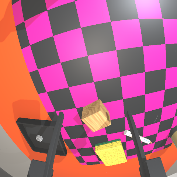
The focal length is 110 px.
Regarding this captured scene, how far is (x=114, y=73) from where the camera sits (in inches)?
7.04

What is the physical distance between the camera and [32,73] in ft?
0.61

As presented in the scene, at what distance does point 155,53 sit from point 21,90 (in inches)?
10.30

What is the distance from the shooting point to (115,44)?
0.517 ft

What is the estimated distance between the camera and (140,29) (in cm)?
14.4

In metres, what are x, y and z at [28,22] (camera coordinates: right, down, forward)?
(-0.103, -0.109, 0.145)

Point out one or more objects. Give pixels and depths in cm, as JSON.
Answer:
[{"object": "cube", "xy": [96, 115], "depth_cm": 17.3}, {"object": "sponge", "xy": [111, 152], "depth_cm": 24.0}, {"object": "marker", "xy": [142, 138], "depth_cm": 23.7}, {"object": "tray", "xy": [41, 131], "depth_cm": 24.9}]

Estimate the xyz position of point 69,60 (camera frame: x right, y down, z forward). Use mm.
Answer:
(-31, -44, 173)

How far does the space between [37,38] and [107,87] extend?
0.15 m

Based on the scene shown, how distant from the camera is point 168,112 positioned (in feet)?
0.69

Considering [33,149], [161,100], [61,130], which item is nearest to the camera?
[161,100]

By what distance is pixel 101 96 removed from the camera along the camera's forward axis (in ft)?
0.65

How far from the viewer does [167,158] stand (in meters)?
0.33

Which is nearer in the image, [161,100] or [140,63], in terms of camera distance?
[140,63]

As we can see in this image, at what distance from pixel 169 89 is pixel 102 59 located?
5.96 inches

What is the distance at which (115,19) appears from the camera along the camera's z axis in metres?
0.14

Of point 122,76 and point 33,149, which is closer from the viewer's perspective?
point 122,76

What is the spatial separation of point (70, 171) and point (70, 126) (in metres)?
0.29
